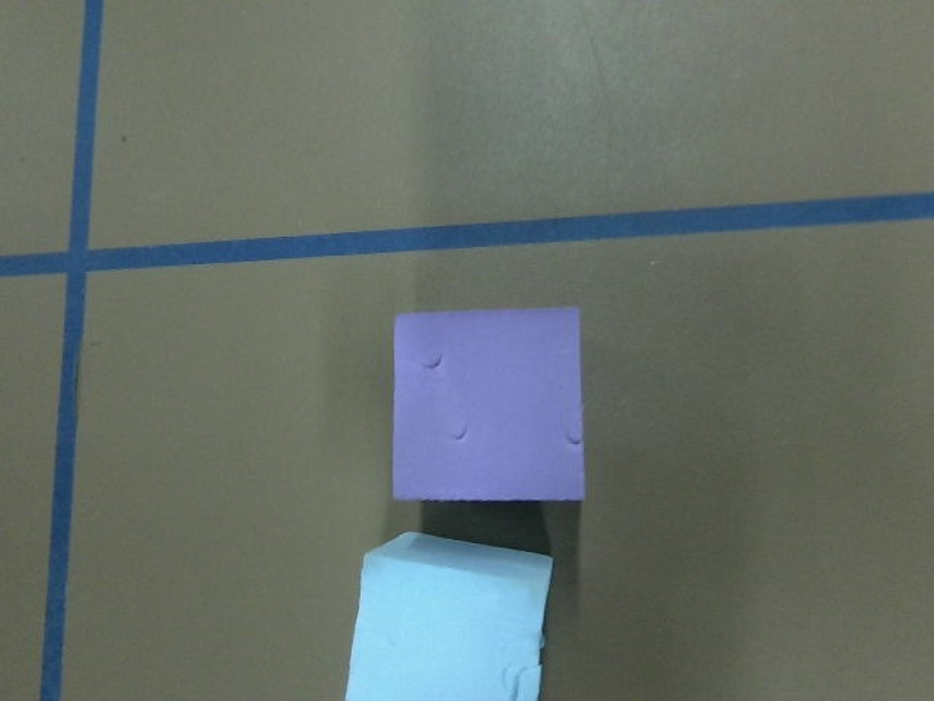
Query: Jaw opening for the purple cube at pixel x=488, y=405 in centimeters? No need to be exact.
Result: 6
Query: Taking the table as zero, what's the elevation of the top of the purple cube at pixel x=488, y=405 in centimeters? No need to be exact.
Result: 6
